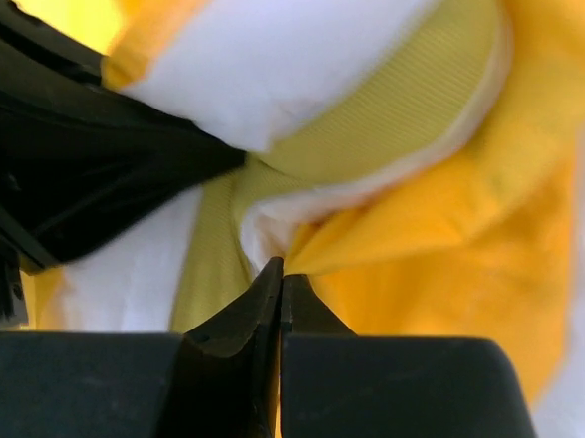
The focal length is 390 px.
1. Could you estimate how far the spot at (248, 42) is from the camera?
Depth: 11.6 centimetres.
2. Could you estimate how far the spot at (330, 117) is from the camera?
Depth: 13.3 centimetres.
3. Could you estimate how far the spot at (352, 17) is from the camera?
Depth: 11.5 centimetres.
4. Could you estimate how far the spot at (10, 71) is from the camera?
Depth: 8.9 centimetres.
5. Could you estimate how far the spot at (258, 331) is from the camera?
Depth: 8.0 centimetres.
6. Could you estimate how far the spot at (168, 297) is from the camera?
Depth: 19.0 centimetres.
